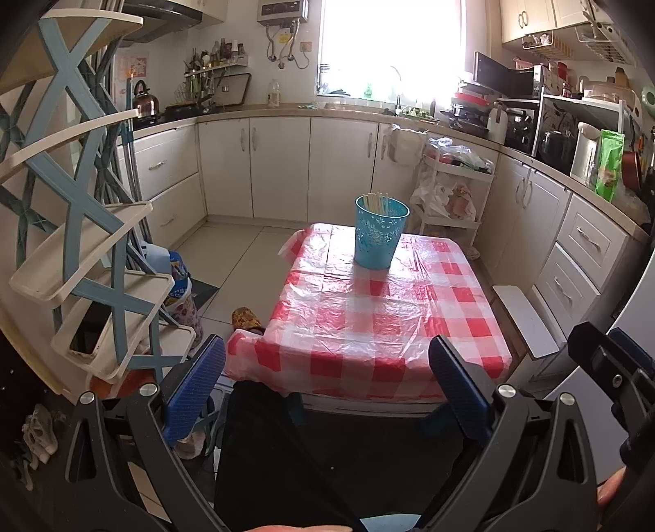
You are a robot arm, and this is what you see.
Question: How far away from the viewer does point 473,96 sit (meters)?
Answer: Along the camera's viewing axis, point 473,96 is 1.085 m out.

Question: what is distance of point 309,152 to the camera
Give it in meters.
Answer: In camera coordinates, point 309,152 has a depth of 1.297 m.

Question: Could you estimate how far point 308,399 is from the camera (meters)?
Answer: Along the camera's viewing axis, point 308,399 is 0.715 m out.

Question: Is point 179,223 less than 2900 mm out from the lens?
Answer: Yes.

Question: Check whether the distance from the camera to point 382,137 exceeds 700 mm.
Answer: Yes.

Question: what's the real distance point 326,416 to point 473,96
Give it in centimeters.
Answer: The estimated distance from point 473,96 to point 326,416 is 180.0 cm.

